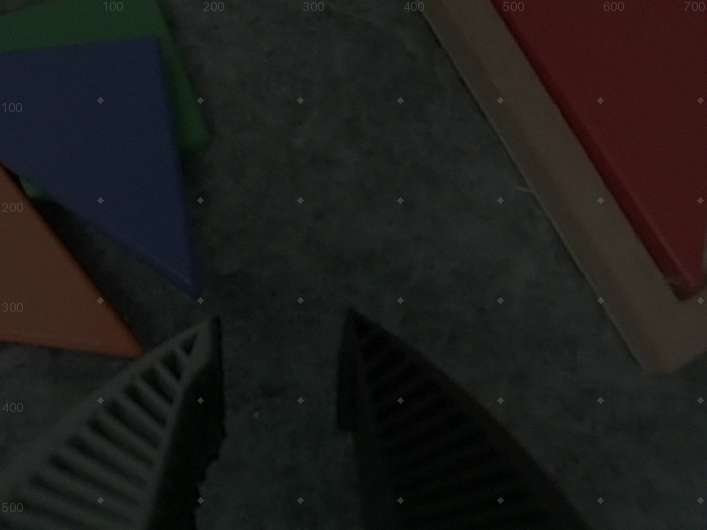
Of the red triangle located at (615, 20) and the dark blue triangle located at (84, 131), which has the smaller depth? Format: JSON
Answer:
{"estimate": "dark blue triangle"}
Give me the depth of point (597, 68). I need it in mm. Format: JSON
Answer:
{"estimate_mm": 153}
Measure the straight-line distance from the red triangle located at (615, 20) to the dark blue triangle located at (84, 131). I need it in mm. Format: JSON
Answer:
{"estimate_mm": 102}
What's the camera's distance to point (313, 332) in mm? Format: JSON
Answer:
{"estimate_mm": 142}
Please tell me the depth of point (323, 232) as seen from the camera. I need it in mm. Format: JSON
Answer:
{"estimate_mm": 146}
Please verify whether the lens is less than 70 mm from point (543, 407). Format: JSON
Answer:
{"estimate": false}
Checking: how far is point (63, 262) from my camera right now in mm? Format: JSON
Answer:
{"estimate_mm": 132}
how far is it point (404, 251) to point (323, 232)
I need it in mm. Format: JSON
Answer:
{"estimate_mm": 15}
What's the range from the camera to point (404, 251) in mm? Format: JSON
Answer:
{"estimate_mm": 147}
